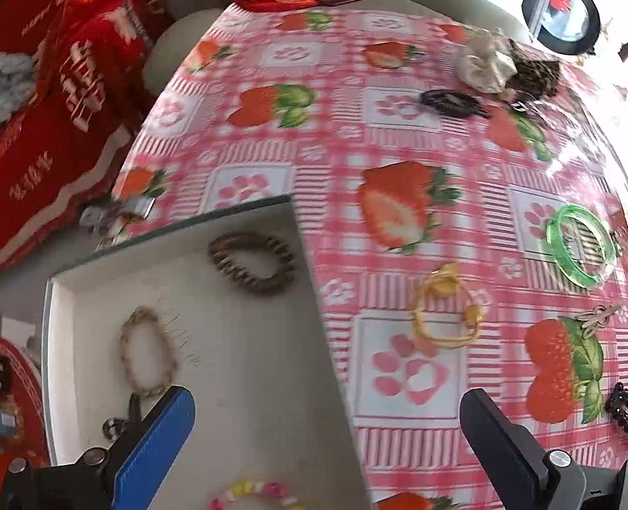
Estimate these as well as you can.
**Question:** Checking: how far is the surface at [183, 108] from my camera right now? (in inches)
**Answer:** Depth: 13.0 inches.

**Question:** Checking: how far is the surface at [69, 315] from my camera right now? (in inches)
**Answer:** Depth: 8.3 inches.

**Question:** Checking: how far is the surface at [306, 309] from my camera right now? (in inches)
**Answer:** Depth: 7.9 inches.

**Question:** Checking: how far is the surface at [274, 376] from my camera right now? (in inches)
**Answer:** Depth: 7.2 inches.

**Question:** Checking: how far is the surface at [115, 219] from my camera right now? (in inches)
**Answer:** Depth: 10.4 inches.

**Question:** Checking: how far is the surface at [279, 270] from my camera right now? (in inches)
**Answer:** Depth: 8.1 inches.

